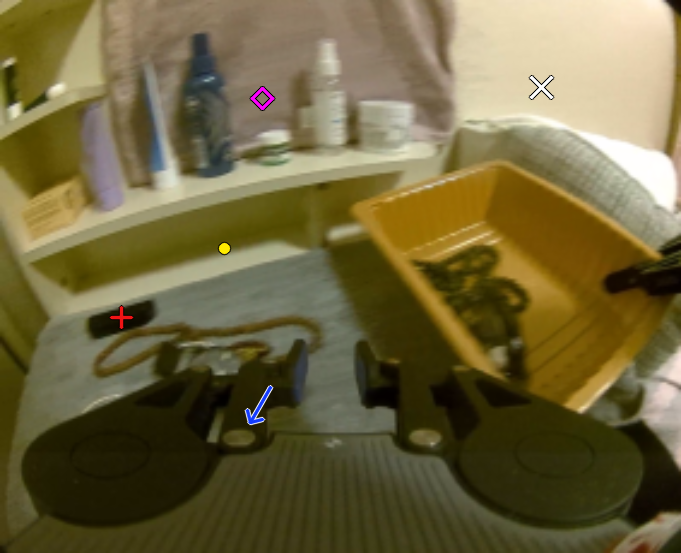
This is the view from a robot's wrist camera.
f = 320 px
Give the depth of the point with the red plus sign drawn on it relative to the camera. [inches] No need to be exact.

10

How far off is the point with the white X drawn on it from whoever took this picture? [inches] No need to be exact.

19

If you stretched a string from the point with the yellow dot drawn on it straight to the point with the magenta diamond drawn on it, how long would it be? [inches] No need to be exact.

7

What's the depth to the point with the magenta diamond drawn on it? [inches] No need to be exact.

12

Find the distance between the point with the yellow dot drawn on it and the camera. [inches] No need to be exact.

15

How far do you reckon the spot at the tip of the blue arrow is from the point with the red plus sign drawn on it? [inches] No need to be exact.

10

